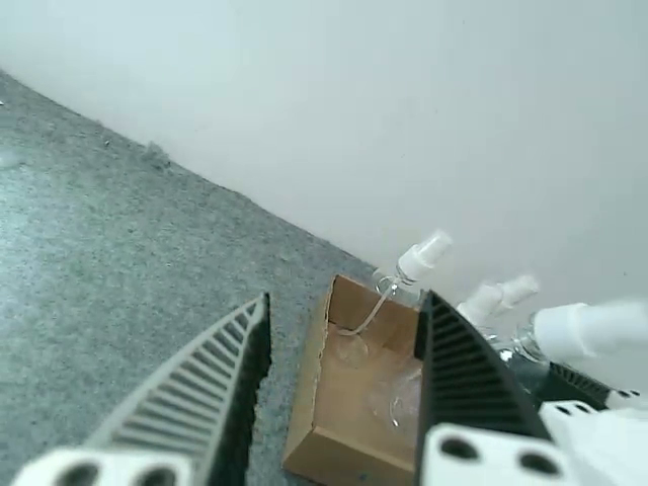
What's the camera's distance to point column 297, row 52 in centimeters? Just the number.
43.4
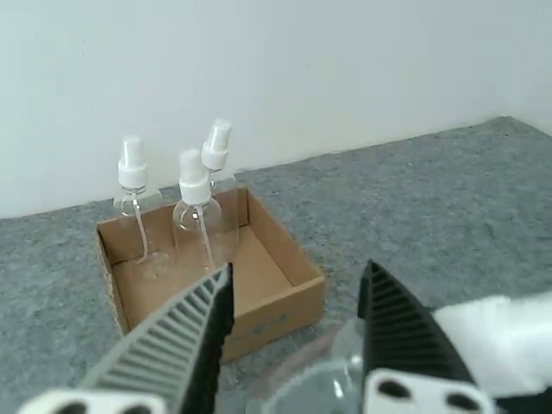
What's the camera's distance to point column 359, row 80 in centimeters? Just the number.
58.0
